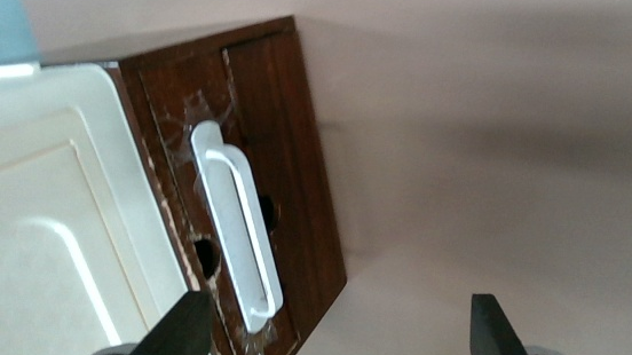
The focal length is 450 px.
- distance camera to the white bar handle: 38.9 centimetres.
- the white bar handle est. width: 4.2 centimetres.
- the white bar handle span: 19.3 centimetres.
